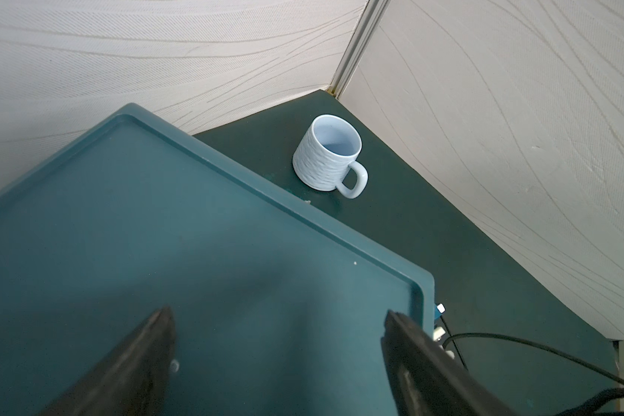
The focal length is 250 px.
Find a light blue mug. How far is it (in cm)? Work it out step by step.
Pixel: (330, 158)
Opposite edges: (301, 139), (368, 176)
Size in pixels = sqrt((368 - 301)**2 + (176 - 139)**2) = 77 px
Real size ~ 11.6 cm
Distance = focal length * real size / size in pixels = 250 * 11.6 / 77 = 37.7 cm
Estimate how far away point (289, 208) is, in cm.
13.4
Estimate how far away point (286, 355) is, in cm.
10.0
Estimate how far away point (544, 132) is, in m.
0.42
